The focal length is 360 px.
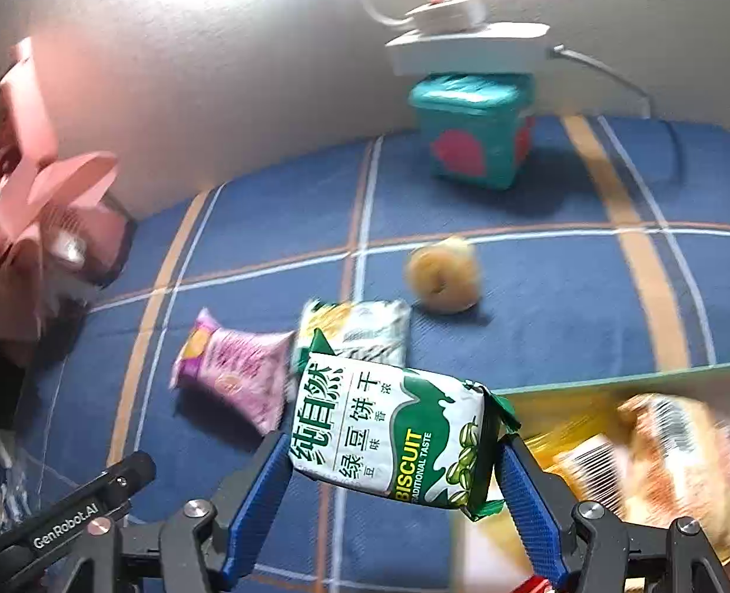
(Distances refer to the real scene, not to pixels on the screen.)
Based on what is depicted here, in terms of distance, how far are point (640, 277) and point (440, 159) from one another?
174 millimetres

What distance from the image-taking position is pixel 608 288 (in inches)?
7.62

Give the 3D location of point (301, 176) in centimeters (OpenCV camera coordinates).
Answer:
(-6.6, -12.5, 35.9)

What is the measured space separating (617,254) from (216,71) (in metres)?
0.387

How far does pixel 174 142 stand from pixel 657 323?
49.2 cm

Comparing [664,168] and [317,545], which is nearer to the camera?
[317,545]

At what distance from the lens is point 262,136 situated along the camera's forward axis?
36.4 centimetres

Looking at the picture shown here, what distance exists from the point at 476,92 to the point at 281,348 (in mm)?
213

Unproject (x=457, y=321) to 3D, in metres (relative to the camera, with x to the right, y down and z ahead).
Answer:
(0.056, 0.015, 0.217)

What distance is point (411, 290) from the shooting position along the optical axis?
0.743ft

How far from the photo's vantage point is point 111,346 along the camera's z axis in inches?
13.29

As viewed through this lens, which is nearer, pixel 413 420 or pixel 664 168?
pixel 413 420

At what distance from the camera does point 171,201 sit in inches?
17.36

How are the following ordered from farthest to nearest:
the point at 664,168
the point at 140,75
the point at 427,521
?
the point at 140,75 > the point at 664,168 > the point at 427,521

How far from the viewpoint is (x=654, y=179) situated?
22.5cm

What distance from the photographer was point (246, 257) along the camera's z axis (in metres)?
0.319

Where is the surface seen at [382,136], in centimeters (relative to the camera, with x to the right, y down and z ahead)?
(1.7, -16.8, 35.4)

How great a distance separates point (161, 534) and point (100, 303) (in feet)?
1.535

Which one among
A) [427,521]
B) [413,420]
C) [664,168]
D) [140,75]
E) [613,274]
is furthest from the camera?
[140,75]

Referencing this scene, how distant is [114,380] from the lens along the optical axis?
30.8cm

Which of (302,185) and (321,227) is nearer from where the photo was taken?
(321,227)

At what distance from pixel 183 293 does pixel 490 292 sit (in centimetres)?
27.8

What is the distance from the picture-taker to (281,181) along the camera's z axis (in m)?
0.367
